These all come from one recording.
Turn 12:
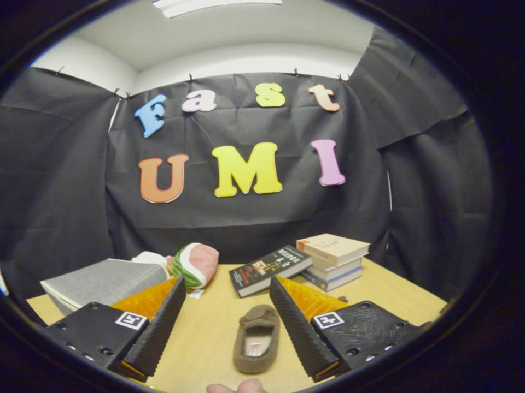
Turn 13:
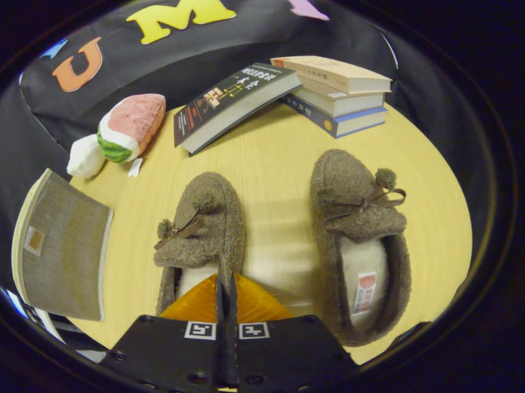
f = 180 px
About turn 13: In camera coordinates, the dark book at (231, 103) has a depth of 10.4 inches.
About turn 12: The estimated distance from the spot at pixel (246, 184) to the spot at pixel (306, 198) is 13.4 inches.
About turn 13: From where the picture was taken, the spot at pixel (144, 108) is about 12.9 inches away.
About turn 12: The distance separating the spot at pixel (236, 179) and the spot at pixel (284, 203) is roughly 11.6 inches.
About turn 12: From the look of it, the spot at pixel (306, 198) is 37.2 inches from the camera.
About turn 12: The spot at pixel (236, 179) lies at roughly 36.8 inches from the camera.
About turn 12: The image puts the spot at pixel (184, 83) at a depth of 36.8 inches.
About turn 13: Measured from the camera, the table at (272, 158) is 10.7 inches away.
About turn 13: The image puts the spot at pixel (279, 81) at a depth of 9.7 inches.
